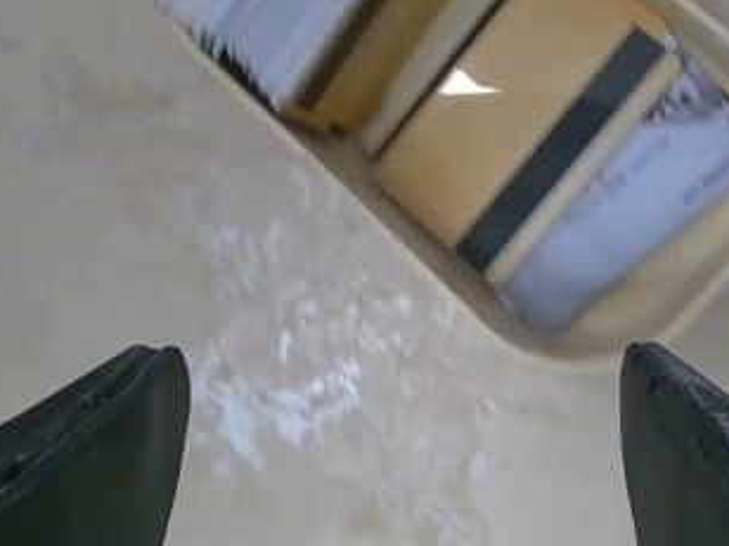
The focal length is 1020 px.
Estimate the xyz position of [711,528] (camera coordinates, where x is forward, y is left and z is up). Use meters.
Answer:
(0.099, -0.034, -0.025)

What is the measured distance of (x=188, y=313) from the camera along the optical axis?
34.7 centimetres

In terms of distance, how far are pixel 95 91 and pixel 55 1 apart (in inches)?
1.44

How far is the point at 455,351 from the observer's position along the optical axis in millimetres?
318

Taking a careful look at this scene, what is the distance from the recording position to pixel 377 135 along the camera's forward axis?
31.7 cm

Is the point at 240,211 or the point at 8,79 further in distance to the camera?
the point at 8,79

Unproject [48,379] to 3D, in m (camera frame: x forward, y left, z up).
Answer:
(0.365, 0.108, -0.036)

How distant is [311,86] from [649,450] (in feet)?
0.57

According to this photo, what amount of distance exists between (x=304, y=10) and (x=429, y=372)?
119 millimetres

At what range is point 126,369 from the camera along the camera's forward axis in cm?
13.1

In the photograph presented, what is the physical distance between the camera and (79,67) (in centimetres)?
35.9

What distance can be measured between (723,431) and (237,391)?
250 mm

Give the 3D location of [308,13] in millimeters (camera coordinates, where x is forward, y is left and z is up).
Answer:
(269, 14, 69)

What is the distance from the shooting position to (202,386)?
346 millimetres

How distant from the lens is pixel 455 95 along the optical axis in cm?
31.0

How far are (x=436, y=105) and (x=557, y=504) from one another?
127 millimetres

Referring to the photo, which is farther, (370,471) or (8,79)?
(8,79)

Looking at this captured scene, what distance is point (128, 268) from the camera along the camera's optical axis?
1.162 ft

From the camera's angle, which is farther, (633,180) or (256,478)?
(256,478)

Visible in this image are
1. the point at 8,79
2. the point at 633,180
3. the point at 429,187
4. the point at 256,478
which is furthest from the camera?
the point at 8,79

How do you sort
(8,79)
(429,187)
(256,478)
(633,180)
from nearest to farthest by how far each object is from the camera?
(633,180) → (429,187) → (256,478) → (8,79)

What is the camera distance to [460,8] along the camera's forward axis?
1.021 feet

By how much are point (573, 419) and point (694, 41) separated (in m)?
0.12
